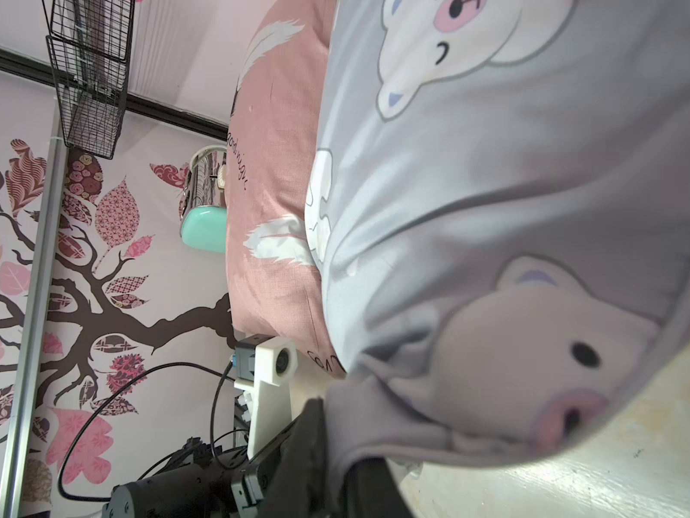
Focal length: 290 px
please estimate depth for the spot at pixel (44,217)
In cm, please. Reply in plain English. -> The depth of the spot at pixel (44,217) is 58.8 cm.
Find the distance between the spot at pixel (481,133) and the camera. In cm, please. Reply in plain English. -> The spot at pixel (481,133) sits 9.8 cm from the camera.
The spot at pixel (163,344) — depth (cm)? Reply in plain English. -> The spot at pixel (163,344) sits 73.4 cm from the camera.
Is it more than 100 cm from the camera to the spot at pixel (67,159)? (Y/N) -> N.
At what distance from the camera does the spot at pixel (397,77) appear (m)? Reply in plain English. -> The camera sees the spot at pixel (397,77) at a depth of 0.139 m.
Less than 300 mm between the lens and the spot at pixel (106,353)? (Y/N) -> N.
